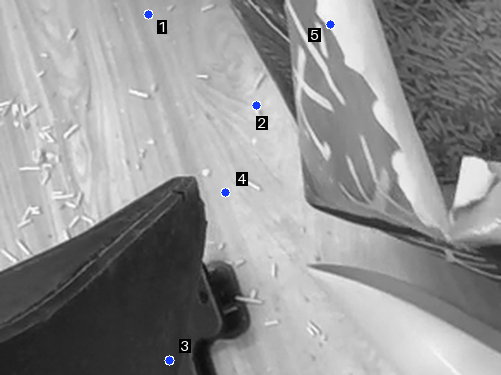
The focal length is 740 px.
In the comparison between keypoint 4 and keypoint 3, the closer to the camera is keypoint 3.
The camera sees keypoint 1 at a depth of 39.9 cm.
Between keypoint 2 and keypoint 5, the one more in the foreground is keypoint 5.
